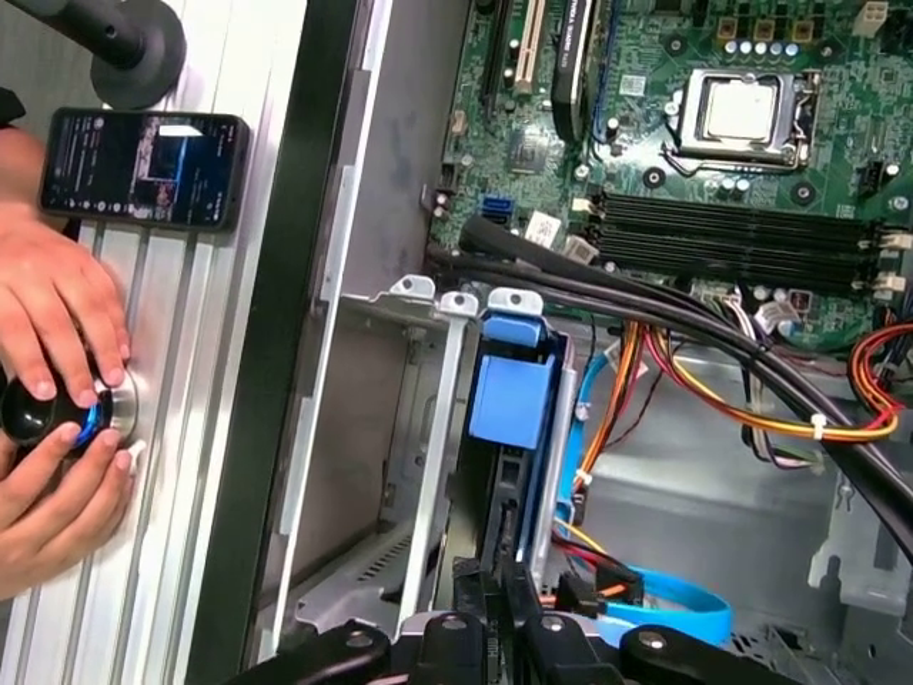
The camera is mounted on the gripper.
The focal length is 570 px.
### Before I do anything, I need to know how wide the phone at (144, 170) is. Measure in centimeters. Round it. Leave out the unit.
8

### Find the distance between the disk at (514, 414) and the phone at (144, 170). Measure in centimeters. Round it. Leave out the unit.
35

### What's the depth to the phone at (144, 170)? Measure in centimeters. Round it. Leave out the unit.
39

